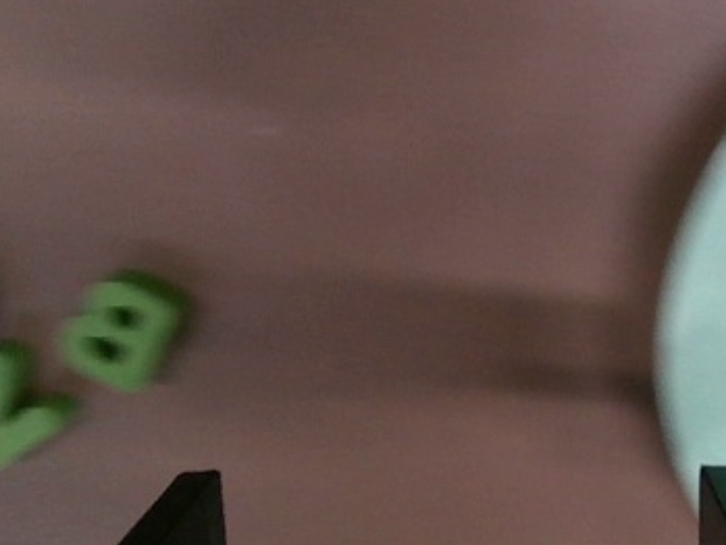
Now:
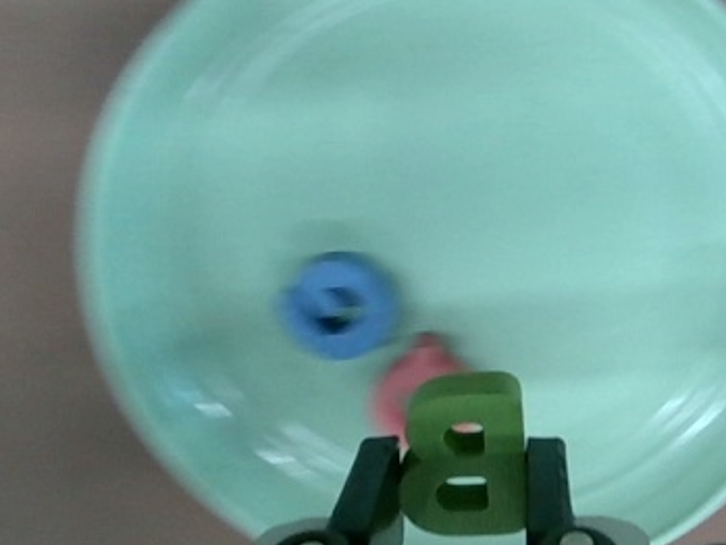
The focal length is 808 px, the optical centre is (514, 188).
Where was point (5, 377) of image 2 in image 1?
[430, 313]
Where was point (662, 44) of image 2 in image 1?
out of view
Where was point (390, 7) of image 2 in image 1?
out of view
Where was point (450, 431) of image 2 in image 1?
moved
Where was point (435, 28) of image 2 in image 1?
out of view
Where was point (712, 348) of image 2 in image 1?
out of view
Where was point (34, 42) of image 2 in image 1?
out of view
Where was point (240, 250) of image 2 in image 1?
out of view
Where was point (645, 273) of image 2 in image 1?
out of view
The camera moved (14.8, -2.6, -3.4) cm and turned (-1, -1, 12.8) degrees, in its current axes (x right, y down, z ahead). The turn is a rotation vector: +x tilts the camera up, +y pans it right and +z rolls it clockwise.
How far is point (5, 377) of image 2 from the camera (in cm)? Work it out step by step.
Same point in image 1: (430, 313)
Lens distortion: small
Without the rotation = (430, 313) rotated by (1, 1, -12.8) degrees = (472, 312)
Shift in x = 472 - 5 = 467 px
Pixels from centre = 472 - 514 = -42 px
Depth = (focal length * move right - pixels from centre * move ahead) / shift = (808 * 14.8 - (-42) * (-3.4)) / 467 = (11958.4 - 142.8) / 467 = 11815.6 / 467 = 25.3 cm
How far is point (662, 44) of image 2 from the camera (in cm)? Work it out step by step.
Same point in image 1: out of view, so can't triangulate
Depth by eye ~ 20.9 cm
